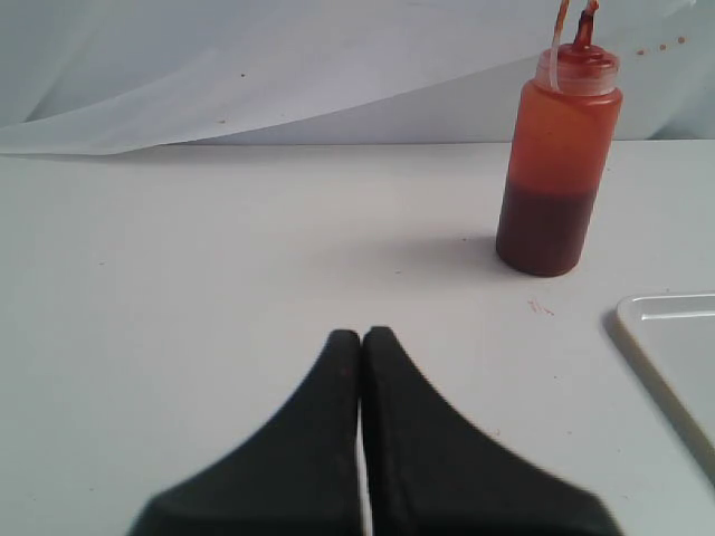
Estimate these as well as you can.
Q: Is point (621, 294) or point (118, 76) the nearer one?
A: Point (621, 294)
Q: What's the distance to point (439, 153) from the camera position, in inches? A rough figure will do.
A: 26 inches
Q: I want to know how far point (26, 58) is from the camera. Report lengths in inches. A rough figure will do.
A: 25 inches
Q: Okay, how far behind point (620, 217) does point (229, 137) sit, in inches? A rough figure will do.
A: 6 inches
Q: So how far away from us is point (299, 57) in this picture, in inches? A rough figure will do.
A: 24 inches
